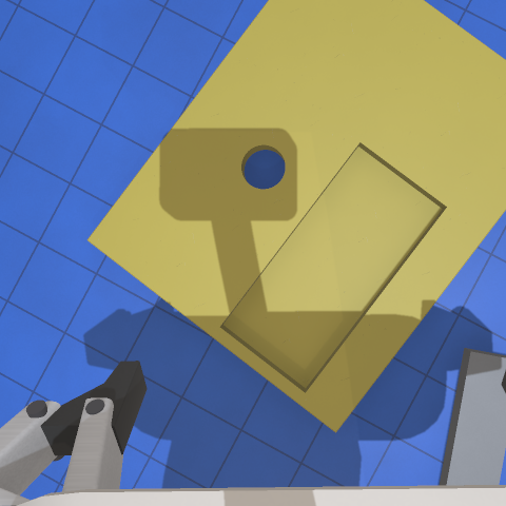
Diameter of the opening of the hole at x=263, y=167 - 0.02 meters
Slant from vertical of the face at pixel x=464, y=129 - 90 degrees
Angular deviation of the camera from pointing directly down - 7 degrees
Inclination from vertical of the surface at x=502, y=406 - 90 degrees
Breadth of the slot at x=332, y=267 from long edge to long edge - 0.05 meters
